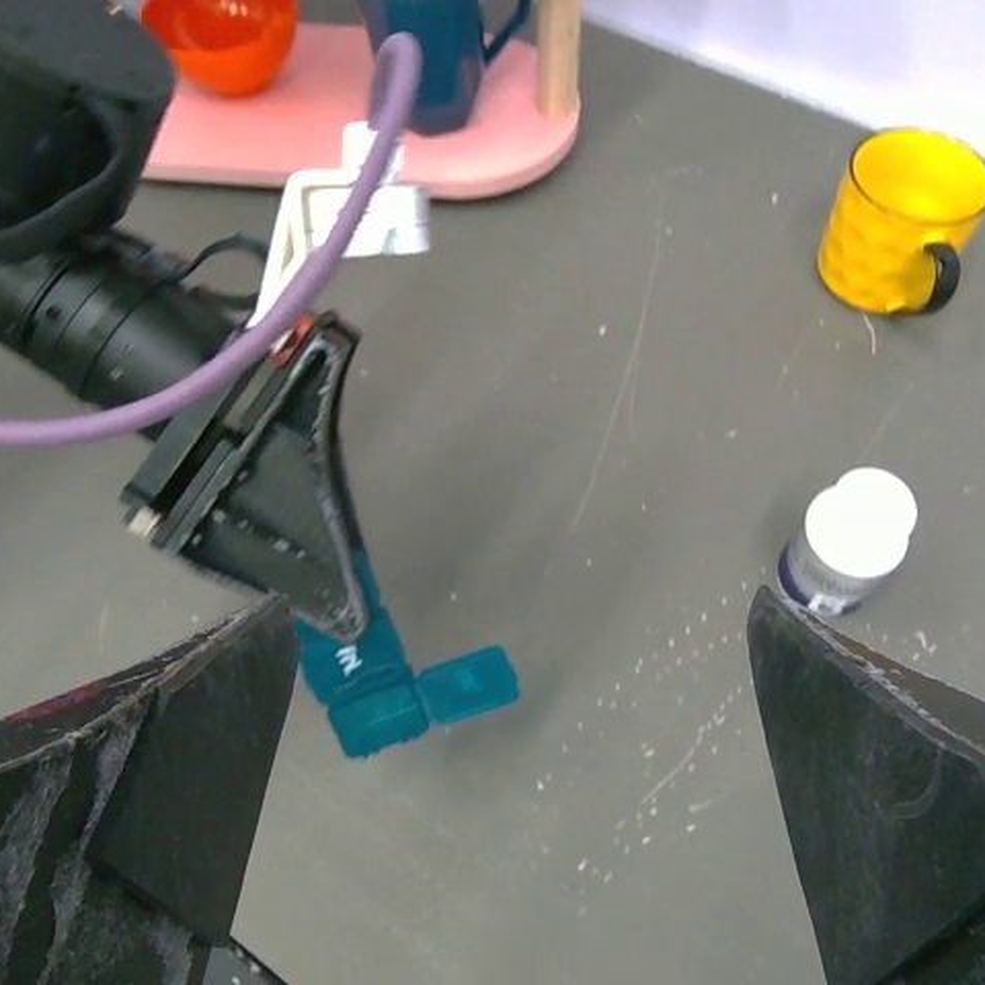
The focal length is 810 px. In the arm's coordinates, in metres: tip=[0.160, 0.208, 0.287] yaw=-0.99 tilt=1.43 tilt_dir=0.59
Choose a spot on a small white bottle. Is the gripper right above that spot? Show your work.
Small white bottle: pixel (852, 544)
Where the gripper would land: (534, 845)
Error right in the image ~ 0.151 m
Error up in the image ~ 0.121 m
Image right, in the arm's axes = (cos(yaw), sin(yaw)) = (cos(-0.99), sin(-0.99)) = (0.549, -0.836)
Image up, in the arm's axes = (-sin(yaw), cos(yaw)) = (0.836, 0.549)
Move = error right * image right + error up * image up = 0.151 * (0.549, -0.836) + 0.121 * (0.836, 0.549) = (0.184, -0.060) m
New position = tip + move = (0.160, 0.208) + (0.184, -0.060) = (0.344, 0.148) m
Distance to move = sqrt(0.184**2 + (-0.060)**2) = 0.194 m
Lined up (within 0.02 m)? 0.194 >= 0.02, so no
